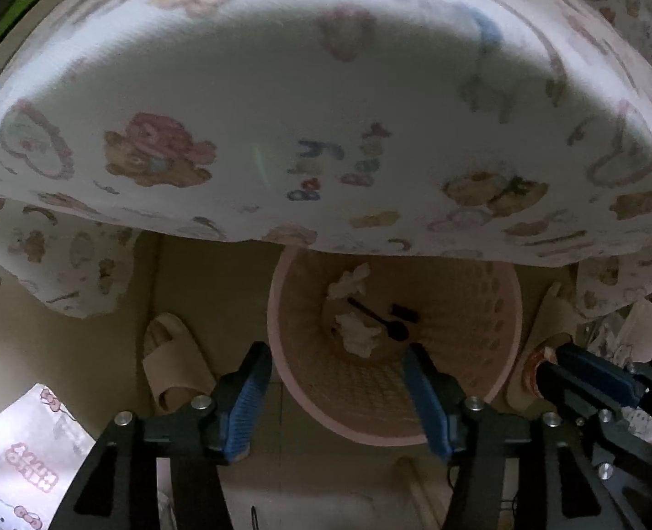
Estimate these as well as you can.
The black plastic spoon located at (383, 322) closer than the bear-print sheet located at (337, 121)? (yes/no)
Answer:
No
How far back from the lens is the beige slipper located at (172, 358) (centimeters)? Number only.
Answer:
37
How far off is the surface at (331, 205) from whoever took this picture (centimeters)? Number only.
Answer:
9
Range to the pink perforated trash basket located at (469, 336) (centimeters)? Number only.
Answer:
29
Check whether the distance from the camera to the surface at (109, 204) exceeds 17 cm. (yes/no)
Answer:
No
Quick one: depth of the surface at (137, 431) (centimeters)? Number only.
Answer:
6
